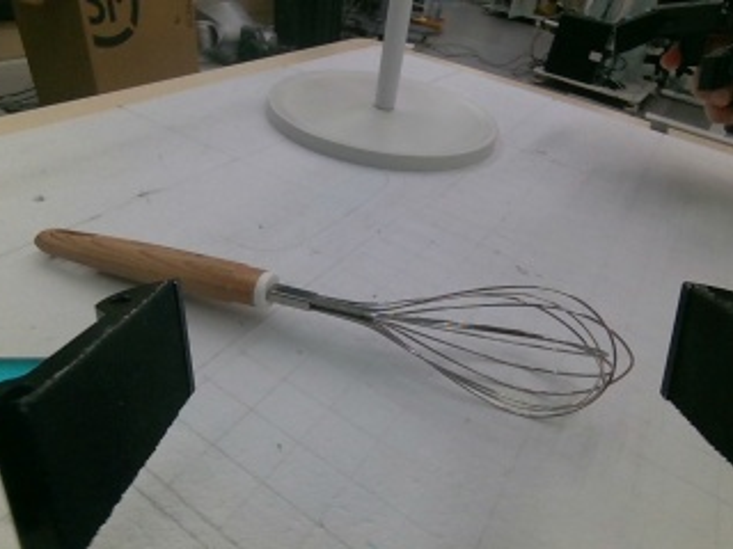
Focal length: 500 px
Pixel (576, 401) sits 21 cm from the camera.
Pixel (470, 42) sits 364 cm from the camera.
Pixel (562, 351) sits 24 cm from the camera.
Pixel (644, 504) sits 18 cm from the camera.
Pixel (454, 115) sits 47 cm from the camera.
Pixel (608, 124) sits 55 cm from the camera.
